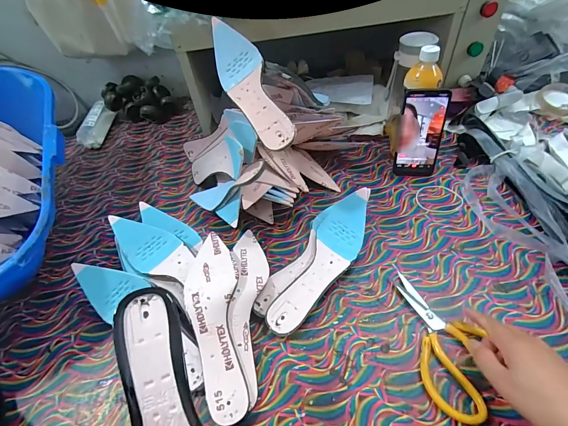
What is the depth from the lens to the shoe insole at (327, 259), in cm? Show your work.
Edges: (367, 188), (284, 336)
True span across the view ~ 26.2 cm
Span in pixels = sqrt((367 - 284)**2 + (336 - 188)**2) = 170 px
Focal length ~ 310 px
Depth = focal length * true span / span in pixels = 310 * 26.2 / 170 = 47.8 cm
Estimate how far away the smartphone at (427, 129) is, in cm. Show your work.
Edges: (429, 89), (409, 175)
True span across the view ~ 16.6 cm
Span in pixels = sqrt((429 - 409)**2 + (175 - 89)**2) = 88 px
Depth = focal length * true span / span in pixels = 310 * 16.6 / 88 = 58.5 cm
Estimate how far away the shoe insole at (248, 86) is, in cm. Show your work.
Edges: (214, 17), (278, 150)
True span across the view ~ 23.0 cm
Span in pixels = sqrt((278 - 214)**2 + (150 - 17)**2) = 148 px
Depth = focal length * true span / span in pixels = 310 * 23.0 / 148 = 48.2 cm
